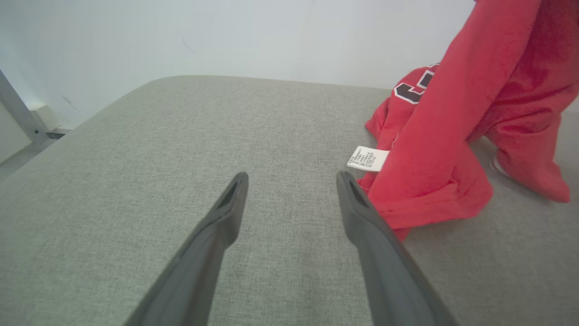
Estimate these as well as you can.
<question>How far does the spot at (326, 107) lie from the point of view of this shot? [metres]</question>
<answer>0.321 metres</answer>
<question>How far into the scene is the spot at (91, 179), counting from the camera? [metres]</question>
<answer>0.212 metres</answer>
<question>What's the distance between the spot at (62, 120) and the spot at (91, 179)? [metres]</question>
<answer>0.828 metres</answer>
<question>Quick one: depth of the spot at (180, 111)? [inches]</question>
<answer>12.1 inches</answer>
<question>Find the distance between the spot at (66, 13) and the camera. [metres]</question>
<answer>0.527 metres</answer>
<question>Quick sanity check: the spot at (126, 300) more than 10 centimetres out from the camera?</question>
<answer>yes</answer>
